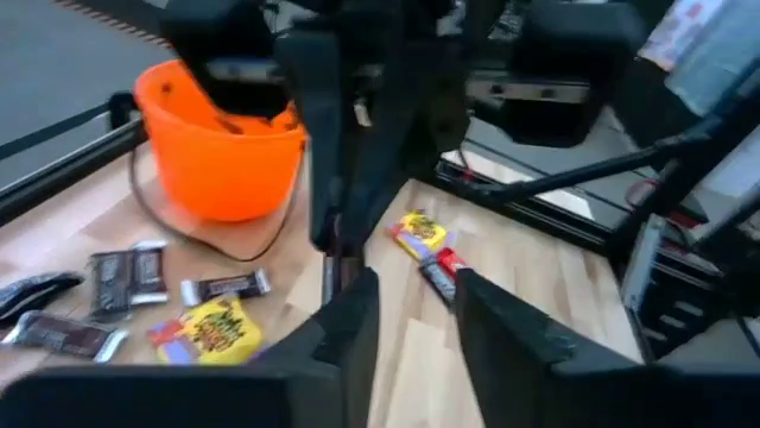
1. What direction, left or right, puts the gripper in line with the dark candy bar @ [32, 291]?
left
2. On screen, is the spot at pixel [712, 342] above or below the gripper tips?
below
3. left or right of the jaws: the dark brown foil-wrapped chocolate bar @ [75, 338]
left
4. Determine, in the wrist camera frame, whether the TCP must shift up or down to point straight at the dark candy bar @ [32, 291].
down
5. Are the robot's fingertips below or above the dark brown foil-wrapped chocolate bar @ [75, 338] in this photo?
above
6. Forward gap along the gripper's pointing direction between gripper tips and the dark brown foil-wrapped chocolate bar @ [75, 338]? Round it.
16 centimetres
